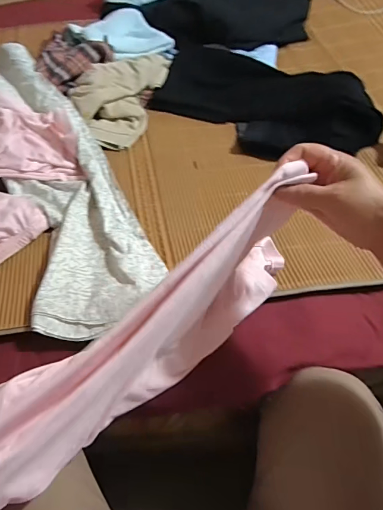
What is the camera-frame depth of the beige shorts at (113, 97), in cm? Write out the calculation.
Edge pixels: (74, 84), (163, 84)
Real span across the line of sight ≈ 19.3 cm
Apparent span = 163 - 74 = 89 px
Focal length ≈ 370 px
Distance = focal length · real span / apparent span = 370 · 19.3 / 89 = 80.2 cm
